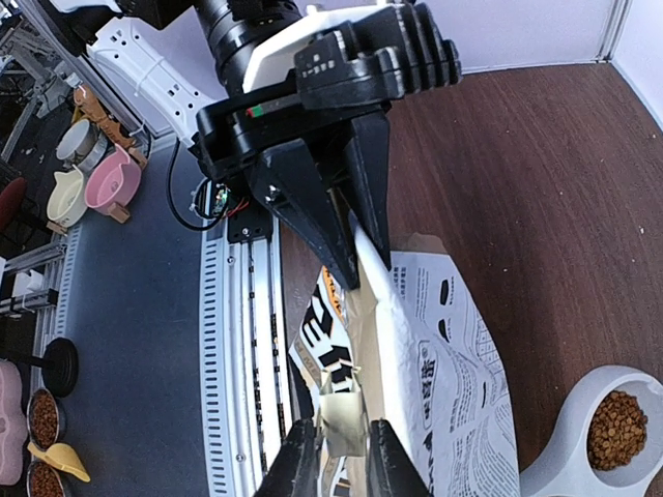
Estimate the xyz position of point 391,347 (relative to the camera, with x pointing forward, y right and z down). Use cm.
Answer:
(14.7, 2.4, 4.4)

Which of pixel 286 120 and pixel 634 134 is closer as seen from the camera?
pixel 286 120

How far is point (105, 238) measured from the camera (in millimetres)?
579

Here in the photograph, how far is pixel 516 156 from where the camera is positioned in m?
0.467

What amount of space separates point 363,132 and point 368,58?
8.0 centimetres

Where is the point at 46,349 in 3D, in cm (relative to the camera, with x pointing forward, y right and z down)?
(48.8, -55.0, 19.6)

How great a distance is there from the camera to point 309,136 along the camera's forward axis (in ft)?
0.504

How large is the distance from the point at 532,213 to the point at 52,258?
90.9cm

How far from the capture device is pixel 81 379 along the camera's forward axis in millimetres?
468

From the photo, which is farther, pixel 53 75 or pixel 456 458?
pixel 53 75

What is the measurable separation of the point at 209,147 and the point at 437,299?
0.555ft

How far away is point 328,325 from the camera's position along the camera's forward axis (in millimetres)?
215

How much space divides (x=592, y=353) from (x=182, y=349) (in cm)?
54.4

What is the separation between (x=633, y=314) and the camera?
0.339 m

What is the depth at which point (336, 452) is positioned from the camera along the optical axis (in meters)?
0.092

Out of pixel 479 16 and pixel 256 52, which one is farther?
pixel 479 16

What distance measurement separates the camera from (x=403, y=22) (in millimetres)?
74
